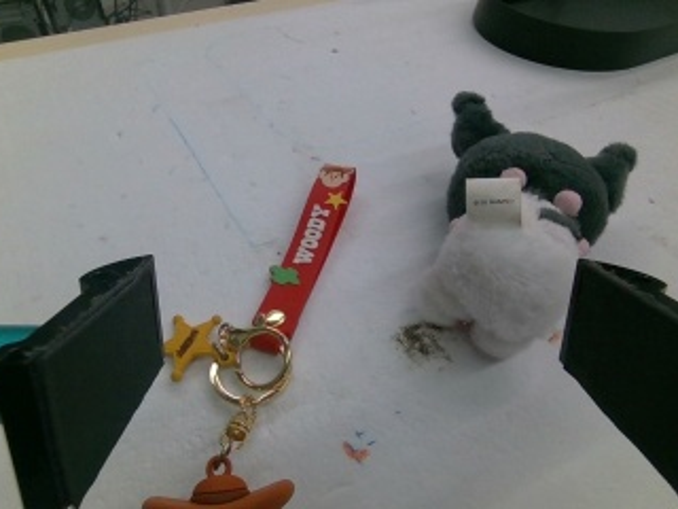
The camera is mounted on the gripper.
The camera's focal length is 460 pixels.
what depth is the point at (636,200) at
Around 25.8 centimeters.

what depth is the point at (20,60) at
Around 32.4 centimeters.

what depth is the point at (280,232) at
Around 22.4 centimeters.

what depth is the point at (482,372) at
Around 18.1 centimeters.

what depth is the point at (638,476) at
Around 15.9 centimeters.

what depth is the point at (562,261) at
Around 15.5 centimeters.

